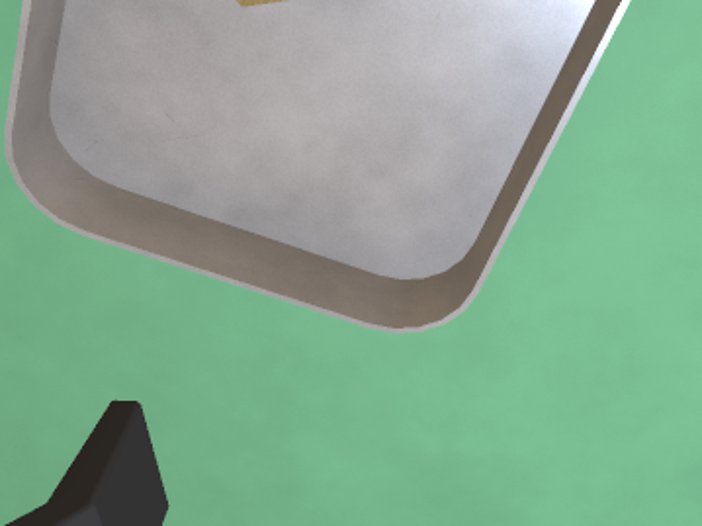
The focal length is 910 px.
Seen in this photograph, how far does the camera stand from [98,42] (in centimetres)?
34.8

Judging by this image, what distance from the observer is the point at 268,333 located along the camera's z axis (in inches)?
16.72

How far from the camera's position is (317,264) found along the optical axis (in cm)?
38.6

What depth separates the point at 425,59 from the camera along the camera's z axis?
13.10 inches

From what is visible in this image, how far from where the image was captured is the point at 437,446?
1.491 feet

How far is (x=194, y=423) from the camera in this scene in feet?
1.525

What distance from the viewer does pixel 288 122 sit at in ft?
1.168

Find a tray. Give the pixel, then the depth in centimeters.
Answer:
(401, 26), 32.7 centimeters
